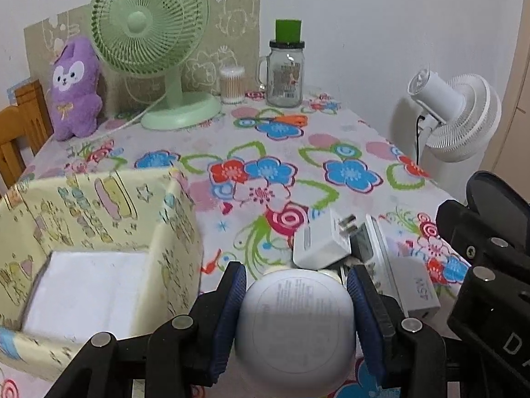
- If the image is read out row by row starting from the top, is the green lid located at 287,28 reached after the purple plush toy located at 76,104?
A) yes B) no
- B
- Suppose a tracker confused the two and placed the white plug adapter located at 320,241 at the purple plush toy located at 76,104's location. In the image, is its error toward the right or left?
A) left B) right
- A
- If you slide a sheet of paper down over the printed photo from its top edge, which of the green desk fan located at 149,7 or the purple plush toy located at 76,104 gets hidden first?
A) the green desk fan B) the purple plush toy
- A
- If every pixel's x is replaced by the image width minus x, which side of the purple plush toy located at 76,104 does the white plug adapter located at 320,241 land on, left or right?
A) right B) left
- B
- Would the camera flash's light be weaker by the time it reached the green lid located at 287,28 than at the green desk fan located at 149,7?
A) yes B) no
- A
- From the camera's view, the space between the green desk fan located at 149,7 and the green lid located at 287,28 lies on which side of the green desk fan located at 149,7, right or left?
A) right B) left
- A
